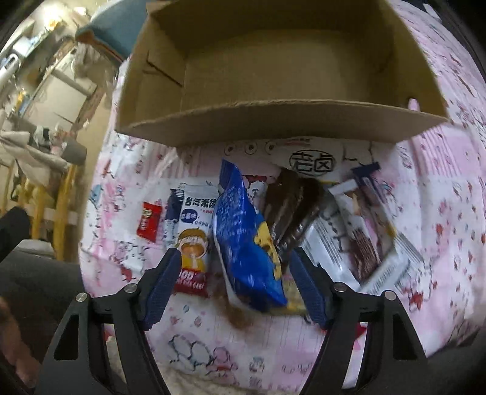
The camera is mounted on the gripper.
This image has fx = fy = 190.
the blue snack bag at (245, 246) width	0.037 m
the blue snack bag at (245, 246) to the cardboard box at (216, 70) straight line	0.231 m
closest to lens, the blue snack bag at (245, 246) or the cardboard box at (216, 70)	the blue snack bag
